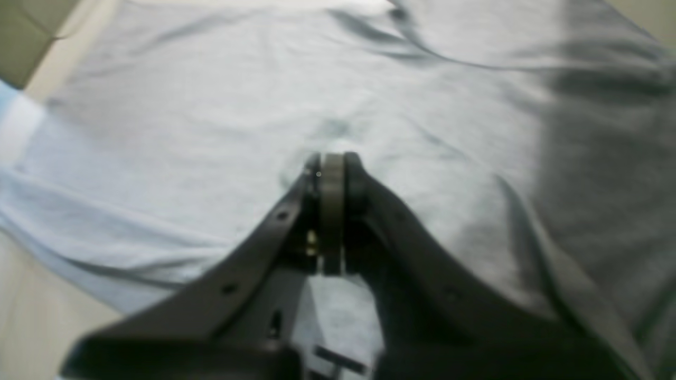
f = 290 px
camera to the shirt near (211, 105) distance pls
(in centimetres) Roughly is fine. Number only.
29
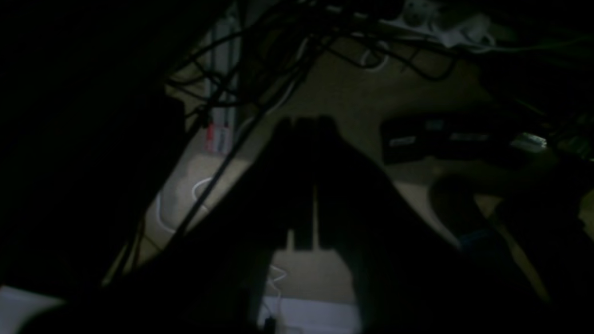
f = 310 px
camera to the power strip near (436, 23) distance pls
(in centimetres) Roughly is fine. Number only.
51
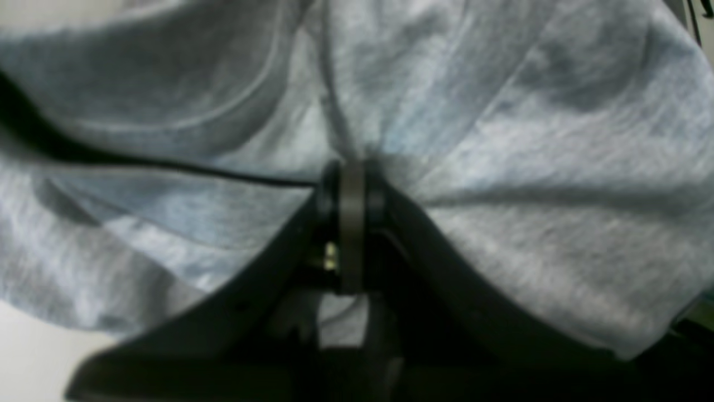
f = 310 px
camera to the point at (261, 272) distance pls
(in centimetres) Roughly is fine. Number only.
7
